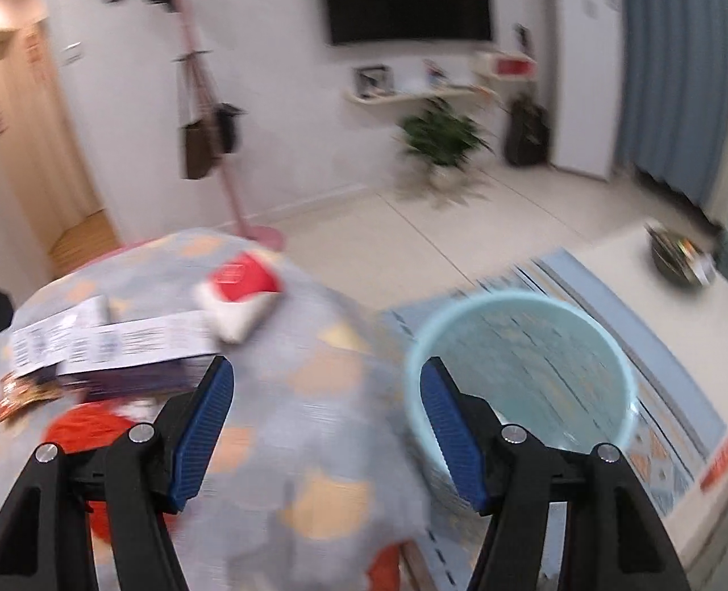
Q: Which one's further back, the spot at pixel (362,548) or the spot at pixel (498,122)?
(A) the spot at pixel (362,548)
(B) the spot at pixel (498,122)
A: B
Q: Could you estimate how far the spot at pixel (501,94) is from the camera?
(A) 1.29 metres
(B) 2.86 metres
(C) 4.25 metres
(D) 1.92 metres
A: D
Q: Which is the more faraway one, the spot at pixel (298,225) or the spot at pixel (120,374)?
(A) the spot at pixel (298,225)
(B) the spot at pixel (120,374)
A: A
Q: How far away does the spot at pixel (266,57) sit from the point where this was shot?
(A) 1.35 metres
(B) 2.61 metres
A: A
Q: What is the true 3D distance from the spot at pixel (298,225) to the spot at pixel (501,94)?
(A) 1.60 metres
(B) 3.44 metres
A: A
Q: quick q: the spot at pixel (153,230) under 3 metres from the cam?
(A) No
(B) Yes
A: B
